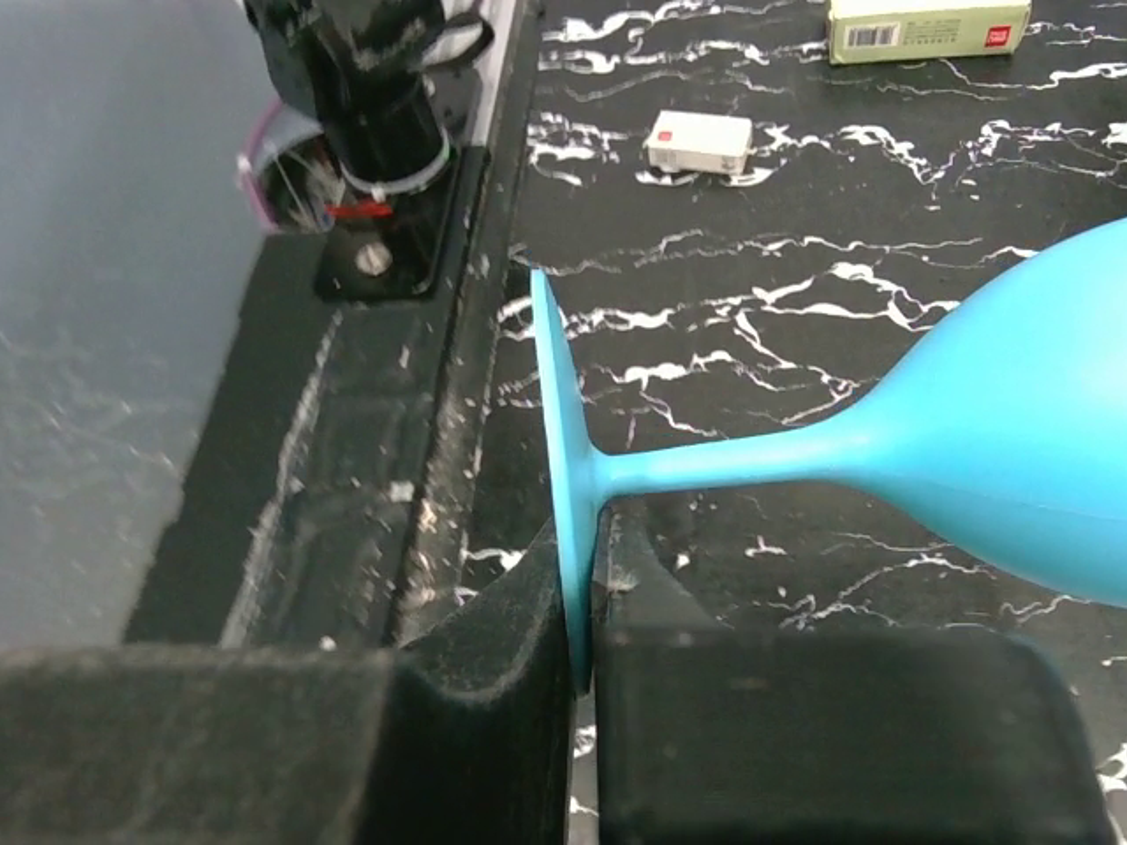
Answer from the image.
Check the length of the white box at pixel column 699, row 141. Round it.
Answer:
2 in.
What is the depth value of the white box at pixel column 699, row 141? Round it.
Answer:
17 in.
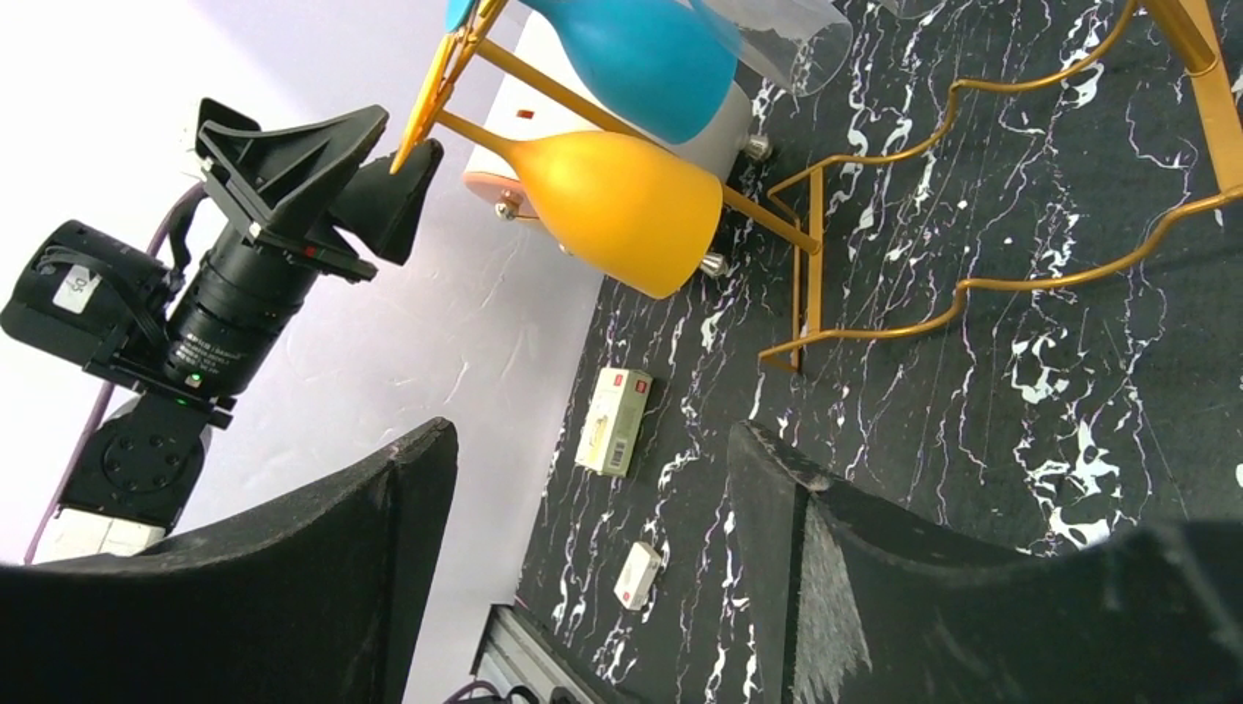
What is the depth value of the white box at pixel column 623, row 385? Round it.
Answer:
27 in.
